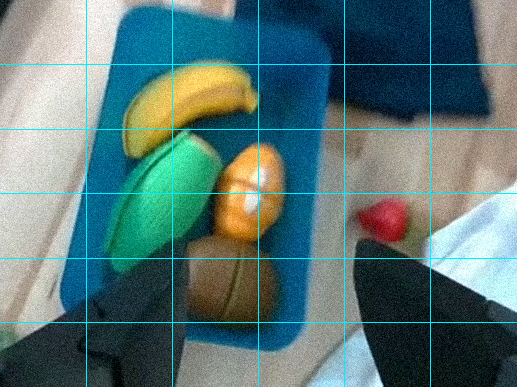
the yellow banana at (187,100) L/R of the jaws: left
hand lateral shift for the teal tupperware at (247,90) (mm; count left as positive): 4
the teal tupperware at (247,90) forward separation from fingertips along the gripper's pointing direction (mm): 235
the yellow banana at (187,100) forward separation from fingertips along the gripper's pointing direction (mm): 212
